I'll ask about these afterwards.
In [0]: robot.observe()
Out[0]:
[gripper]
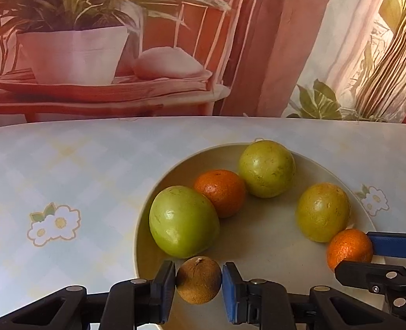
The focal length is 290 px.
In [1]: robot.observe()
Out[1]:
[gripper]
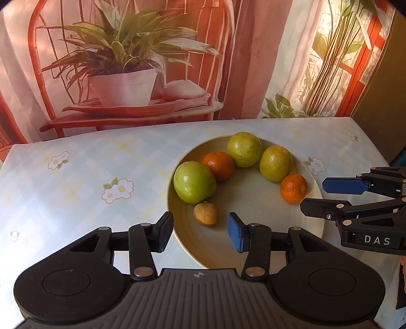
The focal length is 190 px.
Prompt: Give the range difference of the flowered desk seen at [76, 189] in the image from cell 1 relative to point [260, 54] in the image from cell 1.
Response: Approx. -0.104 m

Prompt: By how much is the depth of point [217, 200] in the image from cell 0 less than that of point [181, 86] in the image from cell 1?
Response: 0.150 m

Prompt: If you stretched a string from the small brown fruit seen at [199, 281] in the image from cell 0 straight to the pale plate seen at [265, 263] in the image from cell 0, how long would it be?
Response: Approx. 0.086 m

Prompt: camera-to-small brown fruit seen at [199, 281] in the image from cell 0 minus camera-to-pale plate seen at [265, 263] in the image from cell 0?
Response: Approx. -0.069 m

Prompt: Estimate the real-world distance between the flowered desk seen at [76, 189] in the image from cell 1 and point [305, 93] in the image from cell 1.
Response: Approx. 0.562 m

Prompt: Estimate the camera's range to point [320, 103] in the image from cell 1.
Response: Approx. 0.450 m

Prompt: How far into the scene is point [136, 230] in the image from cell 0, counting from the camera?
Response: Approx. 0.184 m

